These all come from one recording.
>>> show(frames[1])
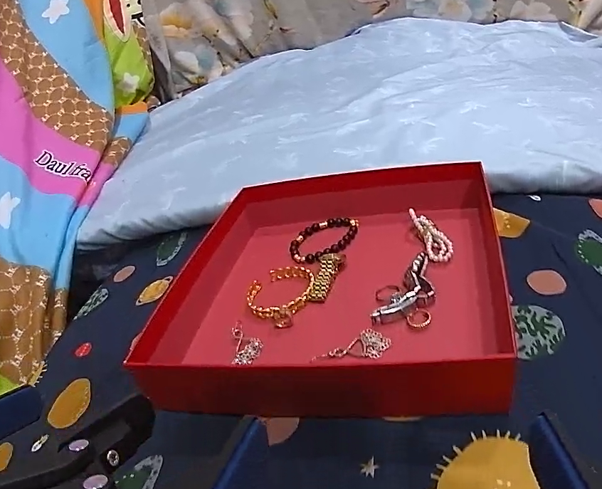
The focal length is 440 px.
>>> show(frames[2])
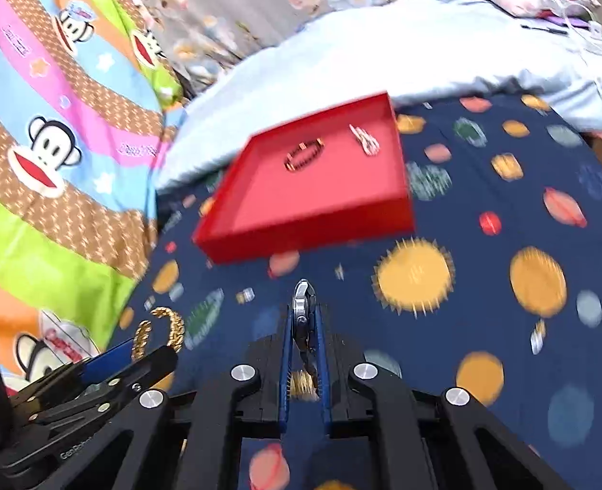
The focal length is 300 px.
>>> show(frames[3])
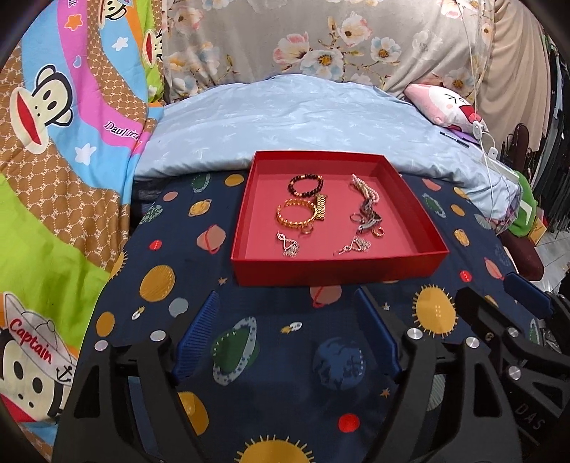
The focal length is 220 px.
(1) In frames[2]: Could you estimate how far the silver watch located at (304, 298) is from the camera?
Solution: Estimated at 0.127 metres.
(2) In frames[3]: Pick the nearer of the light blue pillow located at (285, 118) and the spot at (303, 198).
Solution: The spot at (303, 198), it seems.
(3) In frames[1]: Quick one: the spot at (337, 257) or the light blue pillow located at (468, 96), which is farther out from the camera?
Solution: The light blue pillow located at (468, 96) is the farther one.
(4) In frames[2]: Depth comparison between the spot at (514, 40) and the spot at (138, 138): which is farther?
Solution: The spot at (138, 138) lies farther out.
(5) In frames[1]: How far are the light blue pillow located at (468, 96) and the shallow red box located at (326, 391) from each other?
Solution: That's roughly 0.543 metres.
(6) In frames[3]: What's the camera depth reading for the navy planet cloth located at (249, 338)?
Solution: Somewhere near 0.194 metres.
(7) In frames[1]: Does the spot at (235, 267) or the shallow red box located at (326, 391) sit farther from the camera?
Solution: The spot at (235, 267) is farther.
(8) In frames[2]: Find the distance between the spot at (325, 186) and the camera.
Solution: About 0.375 metres.
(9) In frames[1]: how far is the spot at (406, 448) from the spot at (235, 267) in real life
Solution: Roughly 0.255 metres.
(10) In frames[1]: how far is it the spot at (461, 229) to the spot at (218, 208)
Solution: About 0.261 metres apart.
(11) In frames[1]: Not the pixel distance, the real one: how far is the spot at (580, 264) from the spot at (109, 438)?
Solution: I get 0.335 metres.
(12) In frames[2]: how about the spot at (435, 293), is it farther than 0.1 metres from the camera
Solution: Yes
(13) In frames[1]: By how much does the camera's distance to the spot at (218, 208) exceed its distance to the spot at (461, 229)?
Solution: 0.109 metres behind.
